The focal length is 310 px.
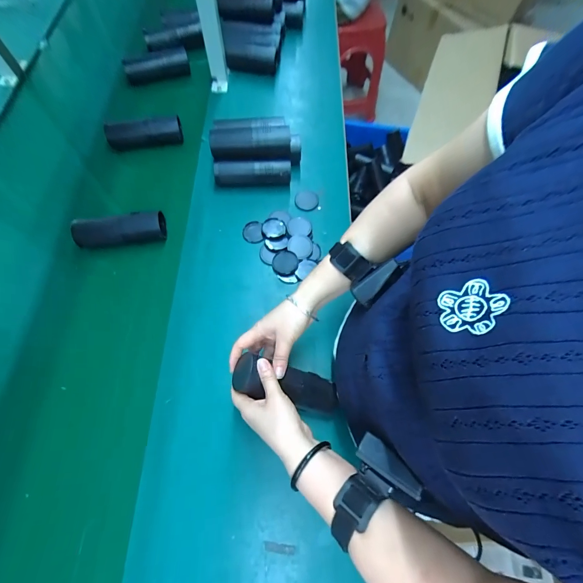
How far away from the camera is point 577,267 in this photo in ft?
0.52

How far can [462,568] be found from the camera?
0.814ft

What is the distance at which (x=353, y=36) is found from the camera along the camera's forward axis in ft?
5.14

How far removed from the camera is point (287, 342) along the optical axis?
42.2cm

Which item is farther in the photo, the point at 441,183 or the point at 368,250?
the point at 368,250

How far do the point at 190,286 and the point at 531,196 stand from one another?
56.9cm

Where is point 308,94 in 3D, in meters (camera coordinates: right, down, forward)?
(0.047, -0.562, 0.889)

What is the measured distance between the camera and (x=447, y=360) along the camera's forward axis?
7.28 inches

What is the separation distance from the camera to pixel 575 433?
0.13 metres

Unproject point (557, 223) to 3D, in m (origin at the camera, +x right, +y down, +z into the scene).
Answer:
(0.144, -0.037, 0.169)

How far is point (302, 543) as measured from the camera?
1.469 feet

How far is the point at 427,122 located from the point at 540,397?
46.43 inches

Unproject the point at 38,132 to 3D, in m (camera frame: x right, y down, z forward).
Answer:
(-0.768, -0.482, 0.944)

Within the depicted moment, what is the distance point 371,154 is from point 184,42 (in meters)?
0.86

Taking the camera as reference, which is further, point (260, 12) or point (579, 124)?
point (260, 12)

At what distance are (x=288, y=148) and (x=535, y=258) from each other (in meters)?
0.59

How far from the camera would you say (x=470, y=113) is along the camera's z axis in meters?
1.15

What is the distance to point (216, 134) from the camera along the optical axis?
0.65 metres

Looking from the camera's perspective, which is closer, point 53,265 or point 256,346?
point 256,346

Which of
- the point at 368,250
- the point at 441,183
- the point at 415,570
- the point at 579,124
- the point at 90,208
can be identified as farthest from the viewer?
the point at 90,208

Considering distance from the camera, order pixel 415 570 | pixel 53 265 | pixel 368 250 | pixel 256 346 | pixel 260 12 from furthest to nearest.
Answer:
pixel 260 12 → pixel 53 265 → pixel 256 346 → pixel 368 250 → pixel 415 570

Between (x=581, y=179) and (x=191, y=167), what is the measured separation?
1.20 m

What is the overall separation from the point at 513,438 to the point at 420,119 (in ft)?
3.79
